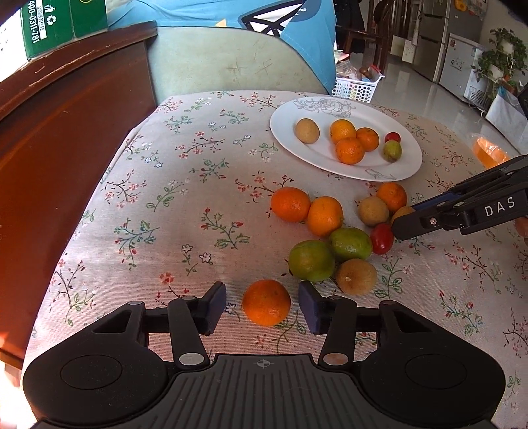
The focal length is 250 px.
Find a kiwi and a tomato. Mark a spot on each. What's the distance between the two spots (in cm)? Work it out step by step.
Kiwi: pixel (307, 131), depth ≈ 26.1 cm
Tomato: pixel (382, 237), depth ≈ 18.0 cm
Difference across the image ≈ 12.5 cm
Depth difference = 26.1 − 18.0 = 8.1 cm
Straight-line distance = √(difference across the image² + depth difference²) = √(12.5² + 8.1²) = 14.9 cm
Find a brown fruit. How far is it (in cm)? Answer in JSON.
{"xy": [373, 210], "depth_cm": 19.5}
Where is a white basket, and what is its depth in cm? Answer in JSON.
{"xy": [347, 88], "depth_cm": 109.3}
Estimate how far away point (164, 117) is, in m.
0.33
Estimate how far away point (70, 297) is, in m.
0.15
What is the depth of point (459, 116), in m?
1.46
